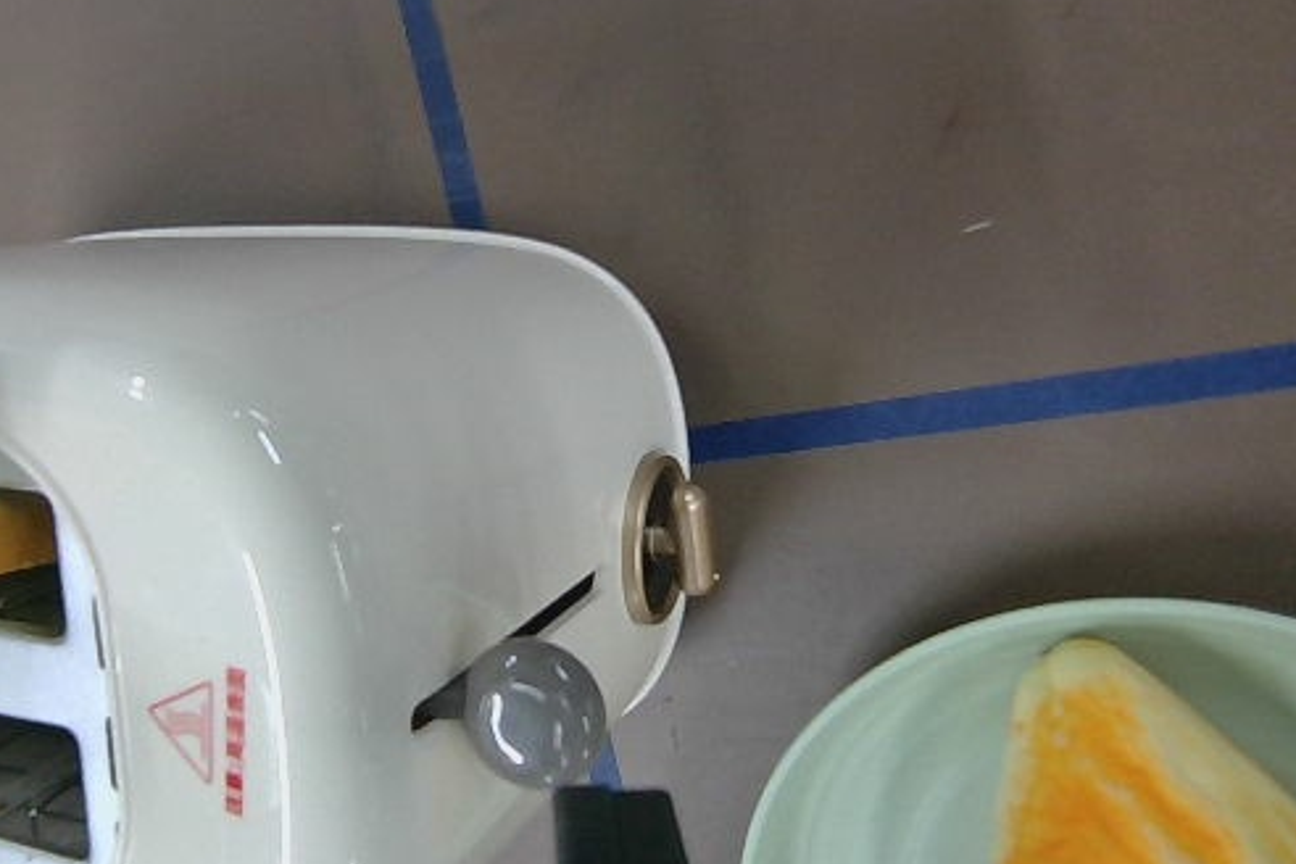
(1) The toaster doesn't move. Which way, right or left, does the small round knob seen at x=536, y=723 need to travel in the image to reach it?
Solution: left
(2) Based on the photo, is the small round knob too wide to grip with fingers that open to 5 cm? Answer yes or no.
Solution: No.
